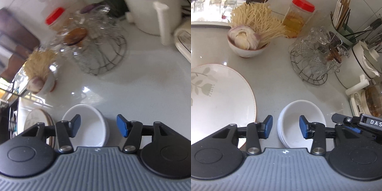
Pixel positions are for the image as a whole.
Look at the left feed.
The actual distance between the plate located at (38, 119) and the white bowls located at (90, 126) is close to 21.5 cm.
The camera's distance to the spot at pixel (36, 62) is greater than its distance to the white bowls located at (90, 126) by 6.9 cm.
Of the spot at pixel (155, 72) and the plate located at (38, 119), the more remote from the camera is the plate located at (38, 119).
